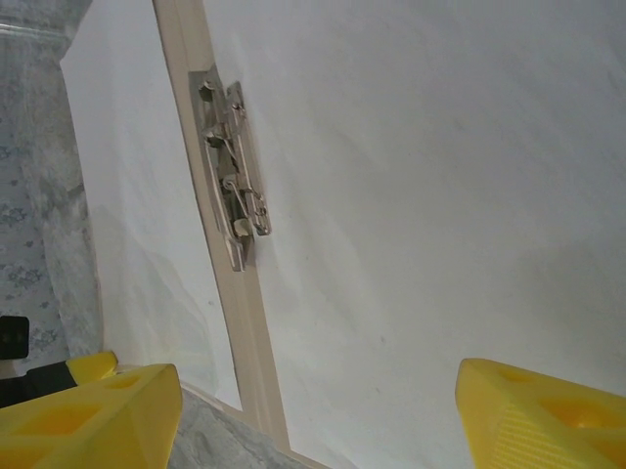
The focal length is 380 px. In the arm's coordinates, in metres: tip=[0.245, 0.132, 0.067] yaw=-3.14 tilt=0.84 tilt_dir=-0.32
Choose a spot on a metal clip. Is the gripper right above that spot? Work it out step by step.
Metal clip: at (238, 200)
Going straight down, the gripper lands at: (430, 316)
Offset right in the image ≈ -0.106 m
Offset up in the image ≈ 0.032 m
Image right, in the arm's axes = (cos(yaw), sin(yaw)) = (cos(-3.14), sin(-3.14)) = (-1.000, -0.002)
Image up, in the arm's axes = (-sin(yaw), cos(yaw)) = (0.002, -1.000)
Move = offset right × image right + offset up × image up = -0.106 × (-1.000, -0.002) + 0.032 × (0.002, -1.000) = (0.106, -0.032) m
New position = tip + move = (0.245, 0.132) + (0.106, -0.032) = (0.351, 0.100) m
Distance to move = √(0.106² + (-0.032)²) = 0.111 m
Lined up (within 0.02 m)? 0.111 ≥ 0.02, so no
